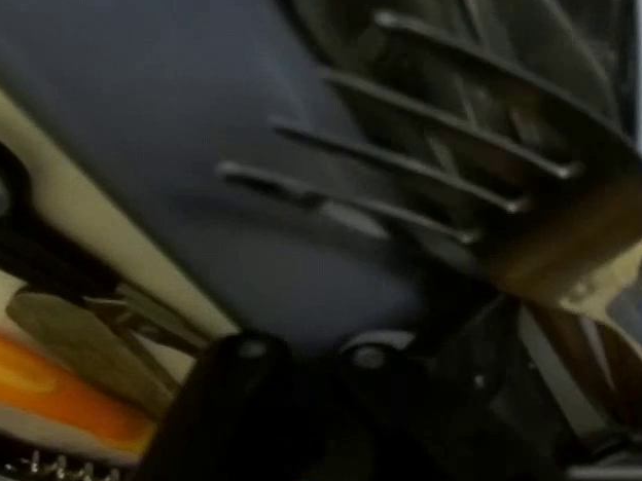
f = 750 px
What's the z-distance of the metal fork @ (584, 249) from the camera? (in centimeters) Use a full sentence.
The estimated depth of the metal fork @ (584, 249) from the camera is 12.0 centimeters.
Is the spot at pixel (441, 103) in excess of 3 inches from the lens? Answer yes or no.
yes
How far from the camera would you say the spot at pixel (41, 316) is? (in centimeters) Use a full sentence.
The distance from the camera to the spot at pixel (41, 316) is 22.1 centimeters.
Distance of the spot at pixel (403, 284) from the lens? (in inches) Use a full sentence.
Along the camera's viewing axis, the spot at pixel (403, 284) is 5.5 inches out.
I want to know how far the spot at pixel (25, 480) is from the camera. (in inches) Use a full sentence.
The estimated depth of the spot at pixel (25, 480) from the camera is 11.5 inches.
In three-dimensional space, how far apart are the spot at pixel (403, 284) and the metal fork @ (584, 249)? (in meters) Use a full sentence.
The segment joining the spot at pixel (403, 284) and the metal fork @ (584, 249) has a length of 0.035 meters.
